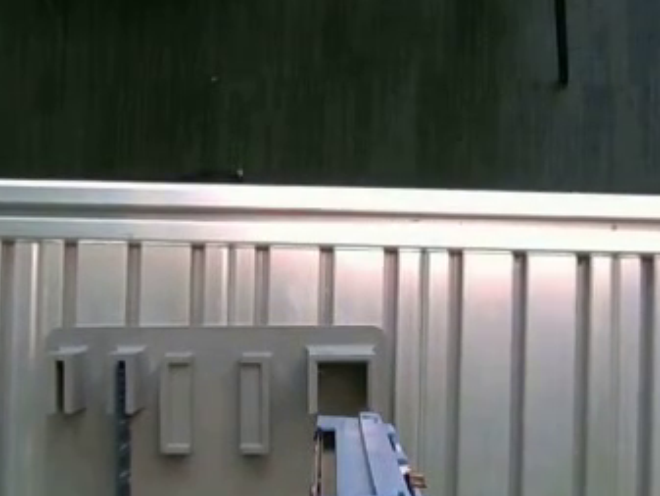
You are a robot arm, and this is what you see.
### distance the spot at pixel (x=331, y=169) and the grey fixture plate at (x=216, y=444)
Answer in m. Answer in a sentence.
The vector from the spot at pixel (x=331, y=169) to the grey fixture plate at (x=216, y=444) has a length of 0.891 meters.

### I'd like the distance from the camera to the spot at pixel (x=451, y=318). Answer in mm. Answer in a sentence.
The estimated depth of the spot at pixel (x=451, y=318) from the camera is 481 millimeters.

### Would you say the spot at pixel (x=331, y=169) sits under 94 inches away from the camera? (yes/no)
Yes.

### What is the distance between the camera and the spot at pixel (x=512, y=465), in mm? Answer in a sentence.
The spot at pixel (x=512, y=465) appears at a camera distance of 473 millimeters.

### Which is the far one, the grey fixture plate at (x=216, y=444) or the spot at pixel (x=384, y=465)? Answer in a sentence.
Of the pair the grey fixture plate at (x=216, y=444) and the spot at pixel (x=384, y=465), the one farther out is the grey fixture plate at (x=216, y=444).

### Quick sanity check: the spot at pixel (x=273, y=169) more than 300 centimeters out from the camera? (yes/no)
No.

